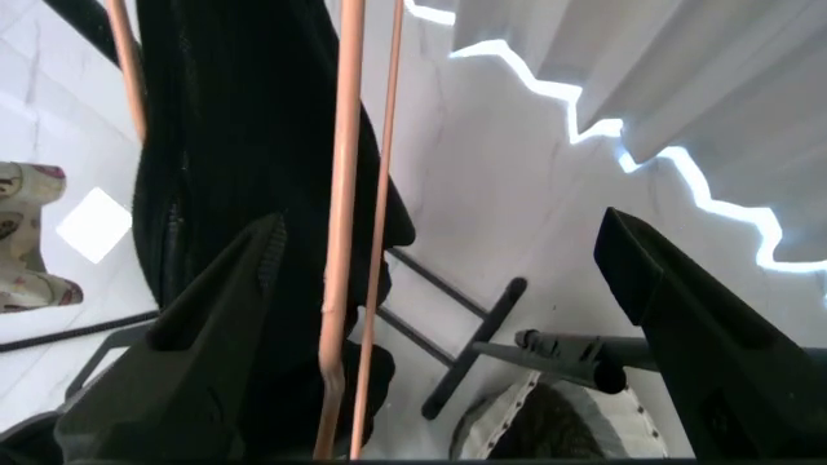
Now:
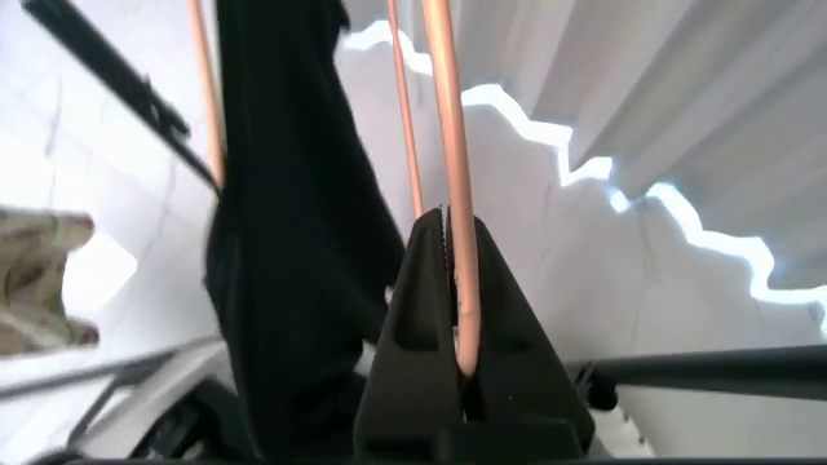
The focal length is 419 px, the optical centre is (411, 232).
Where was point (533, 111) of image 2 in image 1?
[540, 69]
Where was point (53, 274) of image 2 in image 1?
[28, 229]
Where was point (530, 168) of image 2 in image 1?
[537, 126]
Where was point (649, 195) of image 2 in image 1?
[661, 156]
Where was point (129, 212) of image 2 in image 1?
[118, 165]
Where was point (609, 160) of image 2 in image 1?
[619, 122]
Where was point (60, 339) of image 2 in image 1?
[40, 298]
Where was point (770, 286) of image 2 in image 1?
[775, 258]
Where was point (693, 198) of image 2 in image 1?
[702, 164]
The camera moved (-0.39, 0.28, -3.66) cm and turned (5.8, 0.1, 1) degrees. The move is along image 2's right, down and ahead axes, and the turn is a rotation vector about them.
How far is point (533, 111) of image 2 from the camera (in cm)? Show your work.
In image 1: (540, 69)
Lens distortion: small
Corrected for the turn = (540, 69) rotated by (-5.8, -0.1, -1) degrees = (533, 114)
Shift in y = 114 - 111 = 3 px, too small to triangulate
Depth by eye ≈ 117.9 cm
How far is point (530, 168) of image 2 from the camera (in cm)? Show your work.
In image 1: (537, 126)
Lens distortion: small
Corrected for the turn = (537, 126) rotated by (-5.8, -0.1, -1) degrees = (532, 168)
Shift in x = 532 - 530 = 2 px, too small to triangulate
Depth by eye ≈ 120.9 cm
